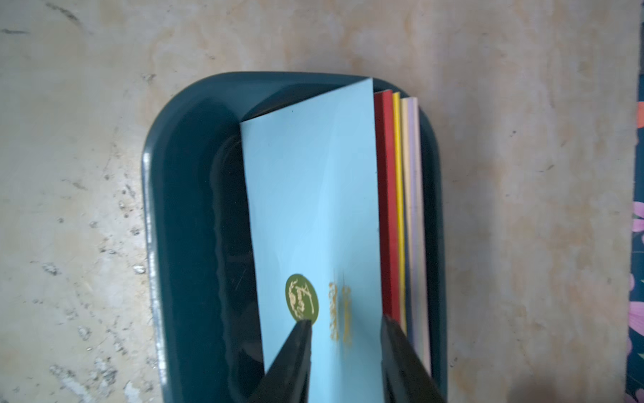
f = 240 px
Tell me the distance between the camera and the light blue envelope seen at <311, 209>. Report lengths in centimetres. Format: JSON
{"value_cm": 11.9}

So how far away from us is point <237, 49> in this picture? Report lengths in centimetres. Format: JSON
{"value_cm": 18.2}

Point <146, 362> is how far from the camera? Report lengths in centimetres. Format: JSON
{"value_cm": 18.8}

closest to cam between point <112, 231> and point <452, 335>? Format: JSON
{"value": "point <112, 231>"}

